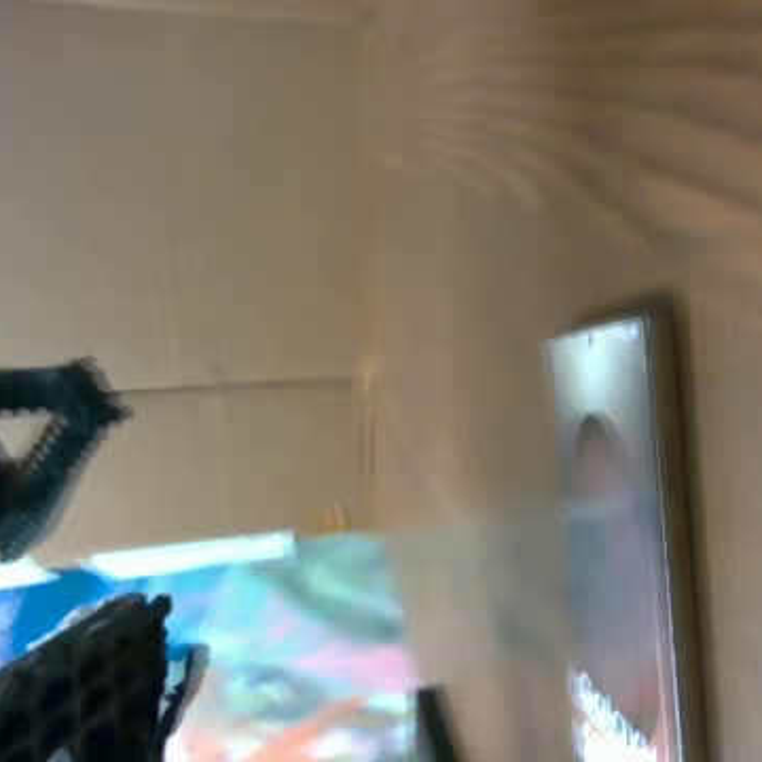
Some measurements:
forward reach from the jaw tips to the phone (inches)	2.9
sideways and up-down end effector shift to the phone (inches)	1.8 right and 3.8 down
